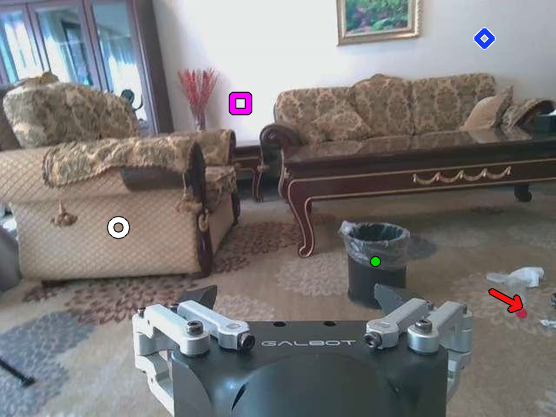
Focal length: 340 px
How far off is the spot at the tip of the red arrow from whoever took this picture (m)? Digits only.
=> 1.16
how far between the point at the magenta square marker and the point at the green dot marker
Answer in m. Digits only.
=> 2.84
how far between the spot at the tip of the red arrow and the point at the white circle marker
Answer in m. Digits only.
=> 1.61
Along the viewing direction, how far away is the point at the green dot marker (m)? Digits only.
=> 1.20
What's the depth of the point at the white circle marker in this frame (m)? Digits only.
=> 1.54
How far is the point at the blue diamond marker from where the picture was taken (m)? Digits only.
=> 3.30
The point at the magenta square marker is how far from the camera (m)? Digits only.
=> 3.60
